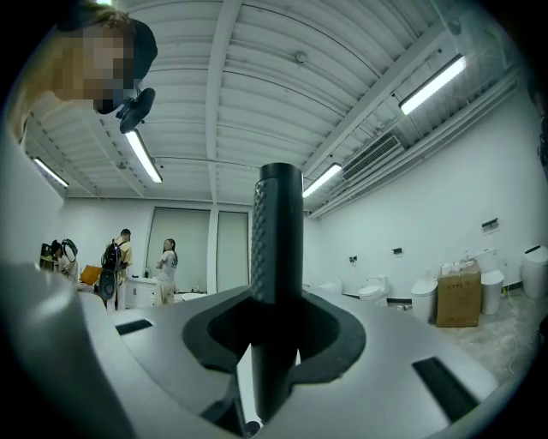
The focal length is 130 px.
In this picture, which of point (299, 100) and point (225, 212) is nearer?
point (299, 100)

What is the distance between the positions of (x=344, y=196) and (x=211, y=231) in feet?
11.30

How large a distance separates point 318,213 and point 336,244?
107.0 cm

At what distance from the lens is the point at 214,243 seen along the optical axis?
9.888ft

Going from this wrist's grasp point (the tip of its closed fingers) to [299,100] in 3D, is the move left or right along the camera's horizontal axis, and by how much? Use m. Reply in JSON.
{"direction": "right", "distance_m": 0.303}

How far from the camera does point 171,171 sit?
7.083 ft

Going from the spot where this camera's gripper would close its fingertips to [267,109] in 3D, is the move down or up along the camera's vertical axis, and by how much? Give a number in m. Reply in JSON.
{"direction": "up", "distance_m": 1.468}

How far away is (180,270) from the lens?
101.91 inches

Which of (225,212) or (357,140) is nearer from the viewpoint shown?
(357,140)

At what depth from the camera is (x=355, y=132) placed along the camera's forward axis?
162.8 cm

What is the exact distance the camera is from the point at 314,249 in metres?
3.90

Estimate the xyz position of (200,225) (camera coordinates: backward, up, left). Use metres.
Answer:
(-3.119, -0.134, 1.953)

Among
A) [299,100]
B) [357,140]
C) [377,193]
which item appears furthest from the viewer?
[377,193]

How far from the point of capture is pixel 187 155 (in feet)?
6.21

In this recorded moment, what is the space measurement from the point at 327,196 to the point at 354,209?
0.88 m

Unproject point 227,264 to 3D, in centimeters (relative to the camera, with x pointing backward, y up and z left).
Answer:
(-304.7, -111.8, 120.5)

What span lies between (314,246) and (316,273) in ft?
2.69

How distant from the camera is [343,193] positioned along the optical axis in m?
2.92

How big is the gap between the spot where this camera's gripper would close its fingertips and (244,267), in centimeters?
336.9

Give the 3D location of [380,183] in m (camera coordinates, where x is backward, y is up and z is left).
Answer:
(-2.294, 0.780, -2.275)

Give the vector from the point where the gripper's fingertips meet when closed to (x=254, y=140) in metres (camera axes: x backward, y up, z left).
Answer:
(-1.714, 1.297, 0.314)

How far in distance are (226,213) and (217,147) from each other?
1942 mm

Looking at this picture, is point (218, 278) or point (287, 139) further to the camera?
point (218, 278)

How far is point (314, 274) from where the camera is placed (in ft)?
11.86

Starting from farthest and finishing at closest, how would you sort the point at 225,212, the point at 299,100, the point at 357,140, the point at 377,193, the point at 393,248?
1. the point at 225,212
2. the point at 377,193
3. the point at 393,248
4. the point at 357,140
5. the point at 299,100

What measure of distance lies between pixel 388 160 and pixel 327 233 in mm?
2608

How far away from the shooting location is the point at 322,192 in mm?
3378
